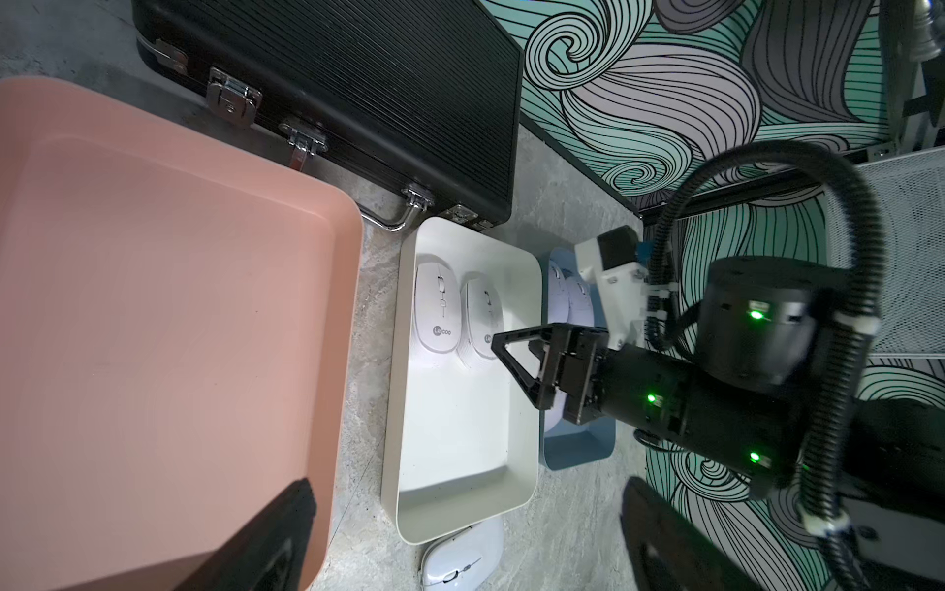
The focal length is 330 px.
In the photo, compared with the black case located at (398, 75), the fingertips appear lower.
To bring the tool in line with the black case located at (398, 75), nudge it left.
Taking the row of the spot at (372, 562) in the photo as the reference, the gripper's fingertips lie above it.
